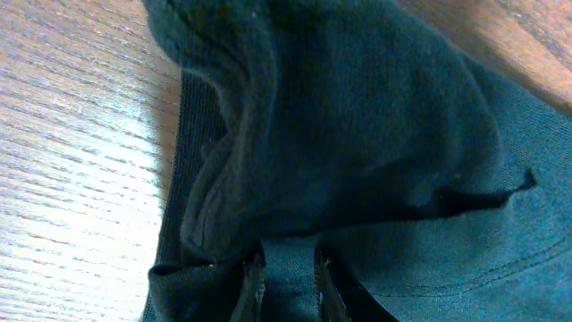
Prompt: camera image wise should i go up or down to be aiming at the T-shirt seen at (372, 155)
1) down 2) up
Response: 2

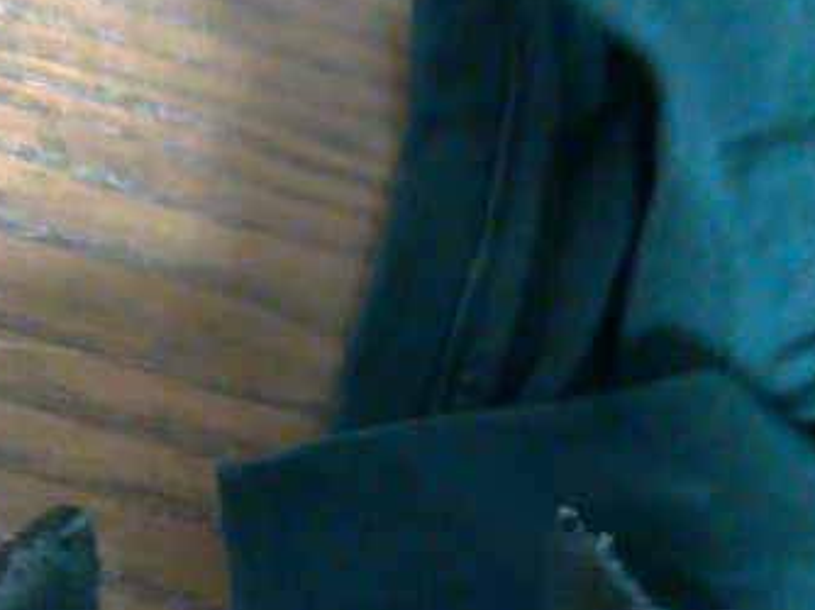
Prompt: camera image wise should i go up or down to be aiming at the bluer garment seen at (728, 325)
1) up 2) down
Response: 1

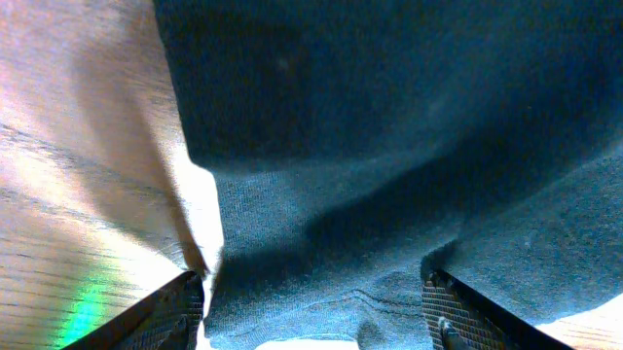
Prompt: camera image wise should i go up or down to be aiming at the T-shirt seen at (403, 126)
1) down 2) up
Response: 2

